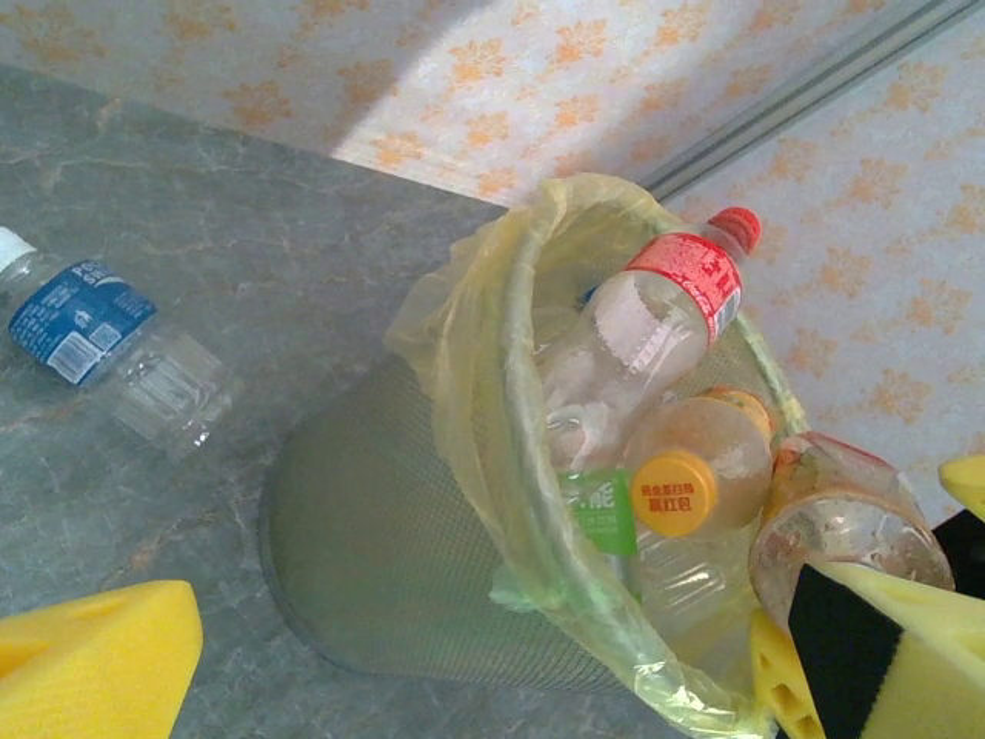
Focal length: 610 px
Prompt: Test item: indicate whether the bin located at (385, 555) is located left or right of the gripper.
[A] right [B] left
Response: [B]

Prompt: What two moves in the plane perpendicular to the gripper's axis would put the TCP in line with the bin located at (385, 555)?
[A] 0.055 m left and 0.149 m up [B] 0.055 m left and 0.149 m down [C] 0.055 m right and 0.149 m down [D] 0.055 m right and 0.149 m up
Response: [B]

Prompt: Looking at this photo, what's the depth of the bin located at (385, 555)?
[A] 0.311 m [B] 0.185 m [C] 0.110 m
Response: [A]

